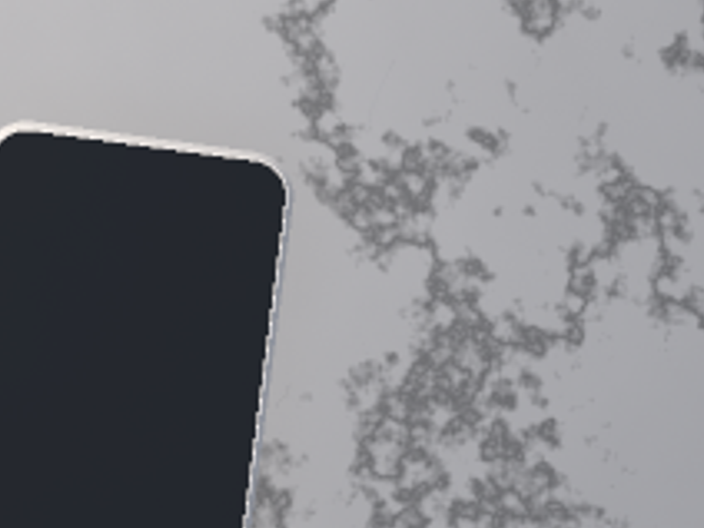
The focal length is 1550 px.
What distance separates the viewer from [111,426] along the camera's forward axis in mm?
335

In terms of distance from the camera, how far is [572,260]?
0.363m

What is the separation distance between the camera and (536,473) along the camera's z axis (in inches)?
14.32

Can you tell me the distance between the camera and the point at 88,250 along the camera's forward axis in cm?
33.3

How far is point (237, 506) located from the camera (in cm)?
34.1
